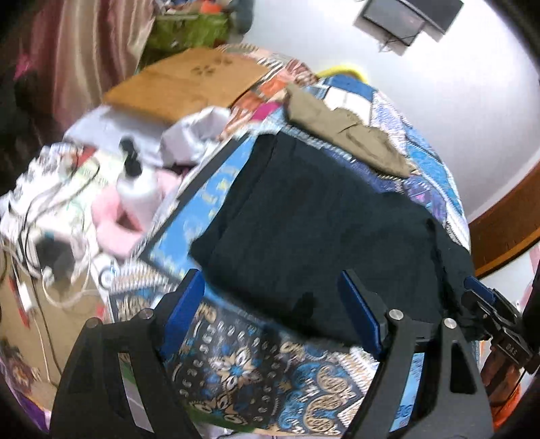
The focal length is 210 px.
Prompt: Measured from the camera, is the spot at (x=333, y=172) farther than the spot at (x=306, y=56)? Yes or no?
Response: No

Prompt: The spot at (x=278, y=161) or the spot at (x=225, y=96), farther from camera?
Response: The spot at (x=225, y=96)

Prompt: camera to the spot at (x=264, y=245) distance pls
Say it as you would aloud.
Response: One hundred sixty-five millimetres

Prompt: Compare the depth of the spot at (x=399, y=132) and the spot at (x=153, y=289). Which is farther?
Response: The spot at (x=399, y=132)

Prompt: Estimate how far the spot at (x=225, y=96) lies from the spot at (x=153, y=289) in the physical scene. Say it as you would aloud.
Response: Four hundred eighty-two millimetres

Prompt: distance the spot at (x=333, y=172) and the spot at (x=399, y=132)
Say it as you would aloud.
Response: Six hundred twelve millimetres

